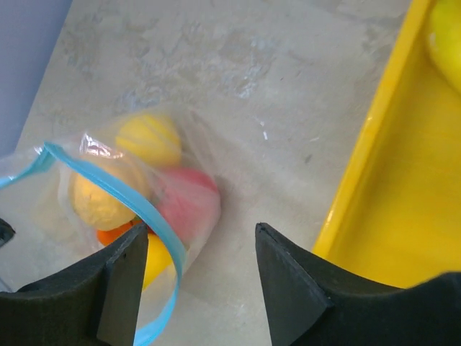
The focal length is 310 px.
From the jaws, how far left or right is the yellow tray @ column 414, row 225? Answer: 183 mm right.
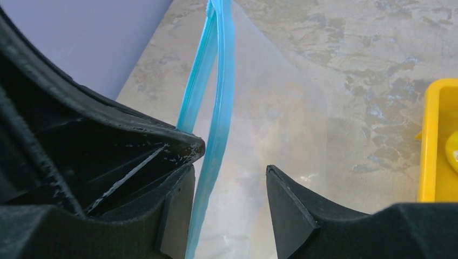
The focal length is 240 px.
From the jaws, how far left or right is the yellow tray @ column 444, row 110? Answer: 278 mm right.
